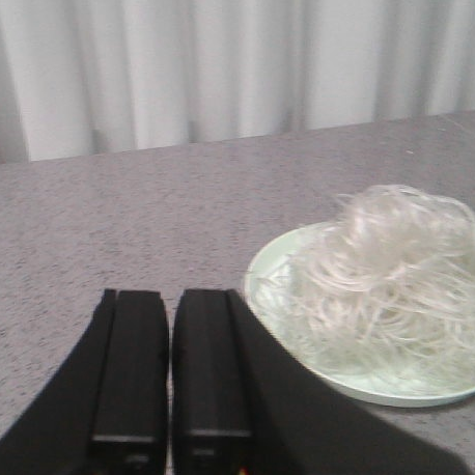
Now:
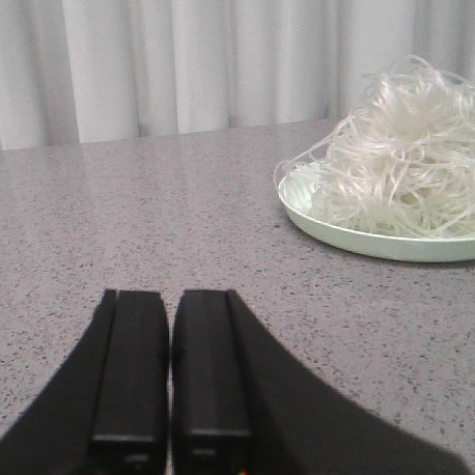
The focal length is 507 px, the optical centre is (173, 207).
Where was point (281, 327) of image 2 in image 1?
out of view
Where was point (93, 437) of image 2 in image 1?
on the gripper
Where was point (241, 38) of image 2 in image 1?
[202, 44]
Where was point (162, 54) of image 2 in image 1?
[116, 62]
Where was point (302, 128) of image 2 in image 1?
[265, 147]
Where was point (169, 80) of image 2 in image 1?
[125, 90]
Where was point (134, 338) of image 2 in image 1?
on the gripper
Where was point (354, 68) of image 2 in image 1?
[320, 76]
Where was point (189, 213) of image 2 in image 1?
hidden
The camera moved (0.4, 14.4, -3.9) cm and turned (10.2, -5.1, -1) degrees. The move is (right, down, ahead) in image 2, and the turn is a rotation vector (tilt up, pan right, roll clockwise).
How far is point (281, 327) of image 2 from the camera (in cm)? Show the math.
Same point in image 1: out of view, so can't triangulate
Depth ≈ 26.8 cm
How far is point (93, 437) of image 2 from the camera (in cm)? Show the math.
Same point in image 1: it moves with the camera, so can't triangulate
Depth ≈ 7.0 cm
